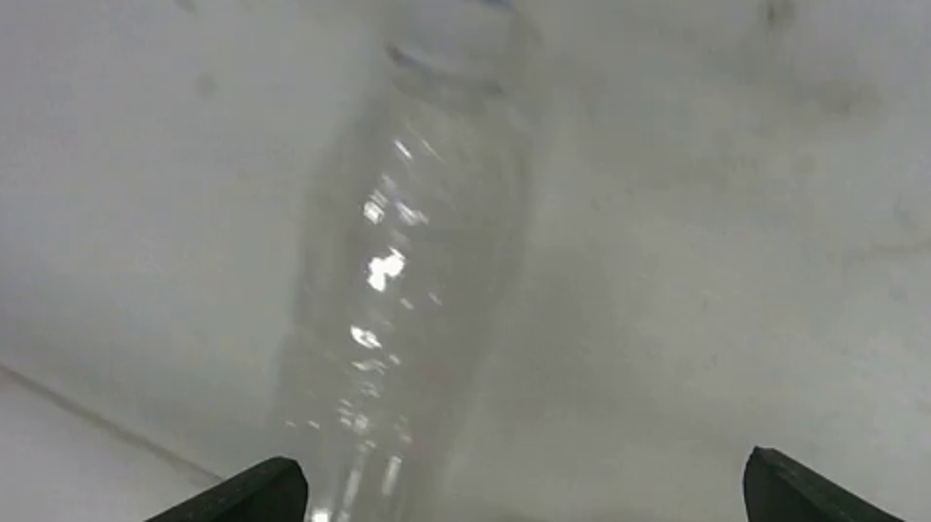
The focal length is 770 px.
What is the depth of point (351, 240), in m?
0.29
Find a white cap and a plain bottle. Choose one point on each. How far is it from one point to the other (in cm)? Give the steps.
White cap: pixel (456, 26), depth ≈ 24.6 cm
Plain bottle: pixel (413, 234), depth ≈ 28.2 cm
Gap across the image ≈ 6.4 cm
Depth gap = 28.2 - 24.6 = 3.6 cm
Straight-line distance = √(gap across the image² + depth gap²) = √(6.4² + 3.6²) = 7.3 cm
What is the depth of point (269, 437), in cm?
34.9
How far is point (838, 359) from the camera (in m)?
0.26
